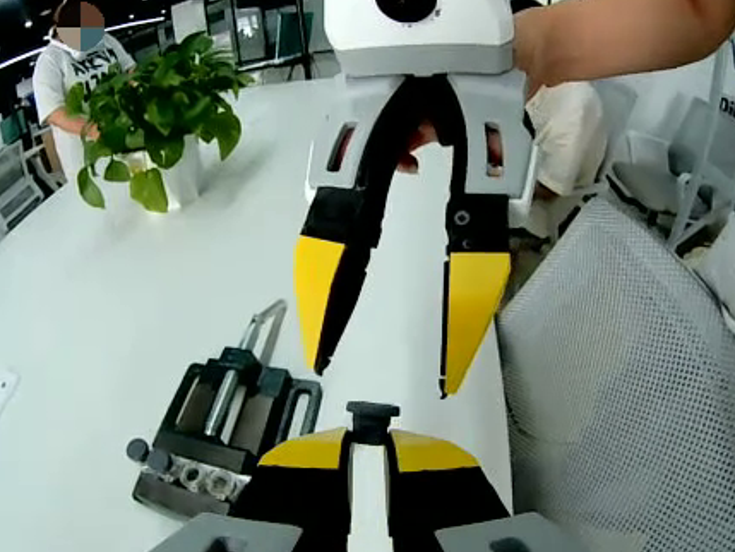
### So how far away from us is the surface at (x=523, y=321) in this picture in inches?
roughly 12.7 in

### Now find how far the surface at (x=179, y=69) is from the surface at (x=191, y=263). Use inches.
roughly 12.9 in

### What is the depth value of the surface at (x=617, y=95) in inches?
roughly 34.4 in

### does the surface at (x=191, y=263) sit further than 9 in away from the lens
yes

